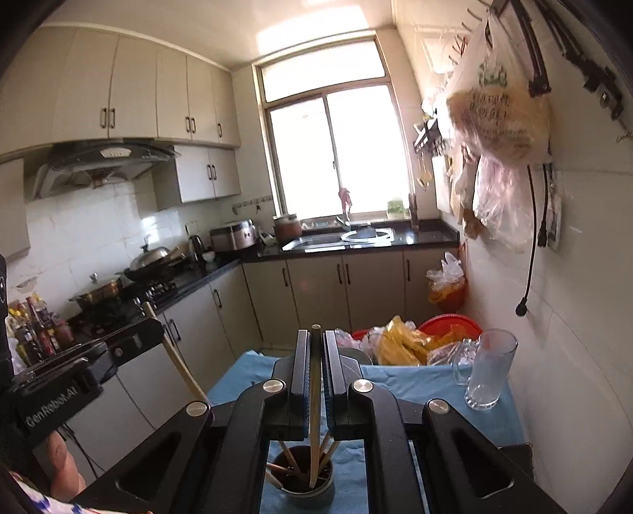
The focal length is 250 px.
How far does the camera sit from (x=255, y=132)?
6.361 feet

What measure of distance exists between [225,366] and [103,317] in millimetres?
844

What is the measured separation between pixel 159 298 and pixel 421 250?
146.0 cm

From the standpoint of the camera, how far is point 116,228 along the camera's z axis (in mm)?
1193

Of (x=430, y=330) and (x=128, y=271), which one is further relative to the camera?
(x=128, y=271)

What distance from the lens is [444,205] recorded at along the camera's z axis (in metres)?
1.381

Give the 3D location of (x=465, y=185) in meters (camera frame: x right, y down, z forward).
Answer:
(0.530, -0.263, 0.734)

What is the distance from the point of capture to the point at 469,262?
1030mm

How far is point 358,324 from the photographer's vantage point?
61.36 inches

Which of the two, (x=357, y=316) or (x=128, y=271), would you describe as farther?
(x=357, y=316)

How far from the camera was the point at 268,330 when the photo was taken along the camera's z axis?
1.809 m

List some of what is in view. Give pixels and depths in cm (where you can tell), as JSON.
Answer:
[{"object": "blue cloth", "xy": [416, 383], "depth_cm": 45.6}, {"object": "dark cup", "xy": [306, 475]}, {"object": "clear glass mug", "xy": [488, 373]}]

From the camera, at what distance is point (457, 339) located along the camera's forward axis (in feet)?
2.520

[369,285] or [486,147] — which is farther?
[369,285]

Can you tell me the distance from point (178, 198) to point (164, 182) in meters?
0.192

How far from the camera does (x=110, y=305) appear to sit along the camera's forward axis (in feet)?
2.886

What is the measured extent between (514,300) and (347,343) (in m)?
0.637

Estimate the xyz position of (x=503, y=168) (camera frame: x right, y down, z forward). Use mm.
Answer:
(461, -230, 448)
